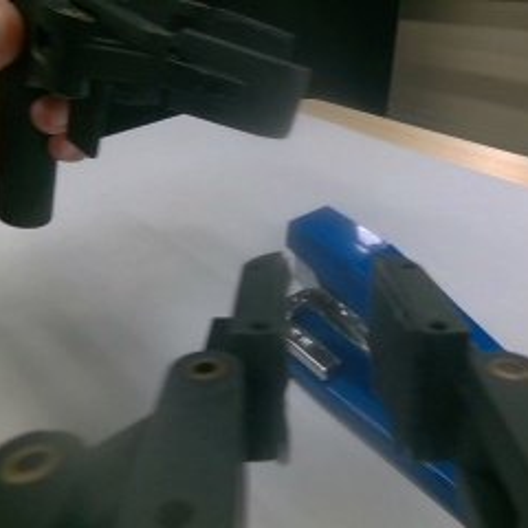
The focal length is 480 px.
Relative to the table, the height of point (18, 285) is 0.0 centimeters.
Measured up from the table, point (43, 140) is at 9.3 centimeters.
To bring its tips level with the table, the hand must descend 8.9 centimeters.
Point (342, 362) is 1.5 centimeters above the table.
